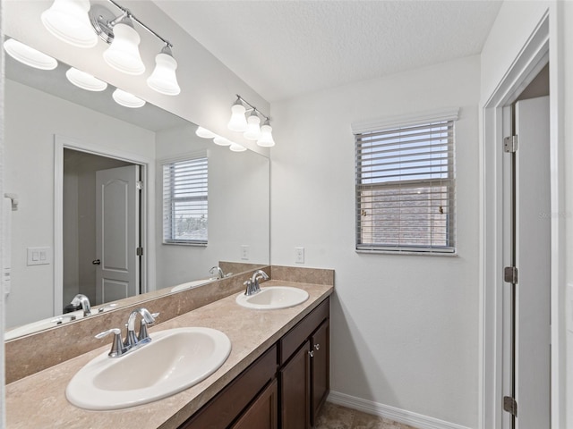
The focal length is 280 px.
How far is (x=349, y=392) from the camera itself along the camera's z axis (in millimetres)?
2043

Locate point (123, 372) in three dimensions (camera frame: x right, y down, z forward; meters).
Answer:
(-0.58, 0.56, 0.99)

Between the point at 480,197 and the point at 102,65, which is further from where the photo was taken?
the point at 480,197

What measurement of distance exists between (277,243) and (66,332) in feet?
4.88

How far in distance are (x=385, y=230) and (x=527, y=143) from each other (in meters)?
0.89

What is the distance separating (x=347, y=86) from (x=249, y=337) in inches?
71.7

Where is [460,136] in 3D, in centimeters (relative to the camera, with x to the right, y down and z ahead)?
(109, -49, 174)

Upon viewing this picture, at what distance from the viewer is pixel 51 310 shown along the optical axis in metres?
1.02

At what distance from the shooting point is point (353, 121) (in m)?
2.04

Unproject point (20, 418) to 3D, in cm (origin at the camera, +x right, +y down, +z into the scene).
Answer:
(-68, 52, 71)

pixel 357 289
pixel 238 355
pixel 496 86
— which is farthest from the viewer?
pixel 357 289

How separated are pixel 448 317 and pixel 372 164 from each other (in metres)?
1.13

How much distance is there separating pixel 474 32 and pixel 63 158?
2.09 m

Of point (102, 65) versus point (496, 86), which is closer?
point (102, 65)

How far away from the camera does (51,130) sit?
1017mm

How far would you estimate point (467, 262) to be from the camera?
1736mm

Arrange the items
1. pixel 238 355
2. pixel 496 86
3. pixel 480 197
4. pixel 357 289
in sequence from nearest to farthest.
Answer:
pixel 238 355 < pixel 496 86 < pixel 480 197 < pixel 357 289

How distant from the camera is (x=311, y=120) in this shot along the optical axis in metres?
2.18

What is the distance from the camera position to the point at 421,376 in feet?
6.09

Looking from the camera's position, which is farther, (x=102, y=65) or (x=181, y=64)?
(x=181, y=64)

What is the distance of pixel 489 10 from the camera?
136cm

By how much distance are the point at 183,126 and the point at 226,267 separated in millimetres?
946

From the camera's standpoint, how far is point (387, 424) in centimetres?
188
